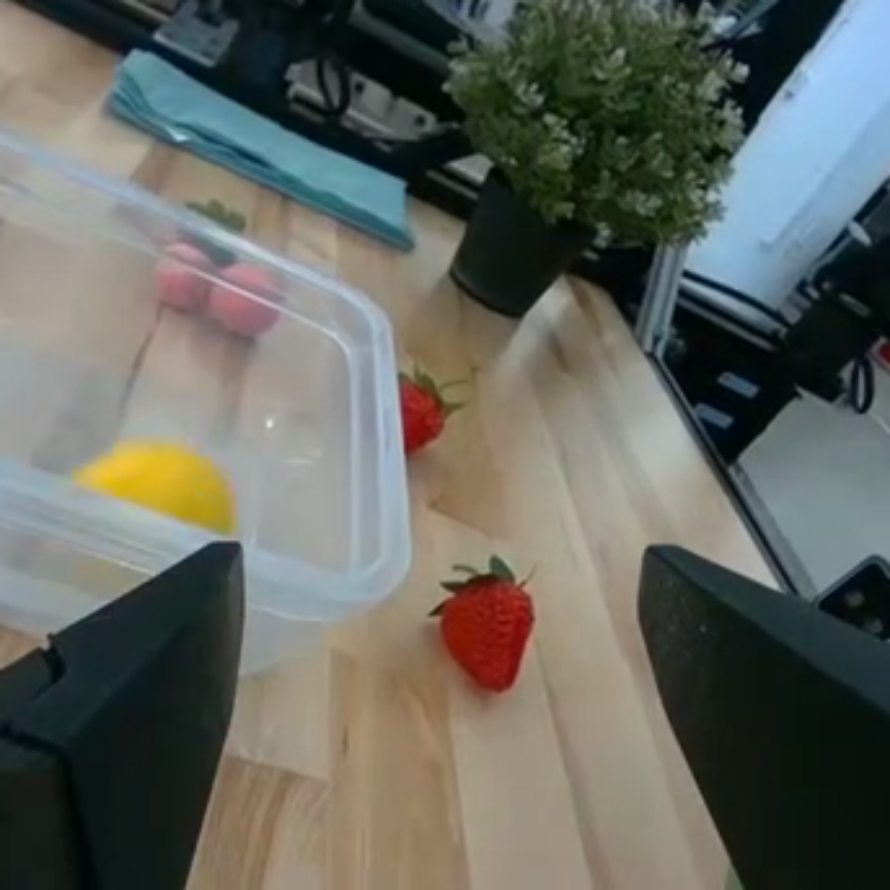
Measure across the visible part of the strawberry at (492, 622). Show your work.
Actual span ≈ 3.3 cm
Opposite edges: (440, 606), (529, 635)
Span in the image = √((529 - 440)² + (635 - 606)²) = 94 px
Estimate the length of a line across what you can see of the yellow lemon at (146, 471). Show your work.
Actual span ≈ 4.1 cm
Opposite edges: (101, 456), (231, 500)
Span in the image = √((231 - 101)² + (500 - 456)²) = 137 px
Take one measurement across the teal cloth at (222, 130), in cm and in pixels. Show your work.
Actual span ≈ 22.3 cm
Opposite edges: (117, 77), (408, 224)
Span in the image = √((408 - 117)² + (224 - 77)²) = 326 px
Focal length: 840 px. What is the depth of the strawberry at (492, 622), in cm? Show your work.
Depth = focal length × actual span / span in the image = 840 × 3.3 / 94 = 29.5 cm
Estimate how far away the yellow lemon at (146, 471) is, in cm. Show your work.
Depth = focal length × actual span / span in the image = 840 × 4.1 / 137 = 25.1 cm
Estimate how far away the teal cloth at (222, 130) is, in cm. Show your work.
Depth = focal length × actual span / span in the image = 840 × 22.3 / 326 = 57.5 cm
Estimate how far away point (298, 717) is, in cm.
25.2
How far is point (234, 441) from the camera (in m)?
0.337
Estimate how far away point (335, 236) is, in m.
0.566
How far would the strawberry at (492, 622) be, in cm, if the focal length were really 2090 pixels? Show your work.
Depth = focal length × actual span / span in the image = 2090 × 3.3 / 94 = 73.4 cm
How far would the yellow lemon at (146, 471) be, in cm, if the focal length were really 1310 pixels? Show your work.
Depth = focal length × actual span / span in the image = 1310 × 4.1 / 137 = 39.2 cm
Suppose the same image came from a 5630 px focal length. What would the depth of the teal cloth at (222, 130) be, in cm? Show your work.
Depth = focal length × actual span / span in the image = 5630 × 22.3 / 326 = 385.1 cm
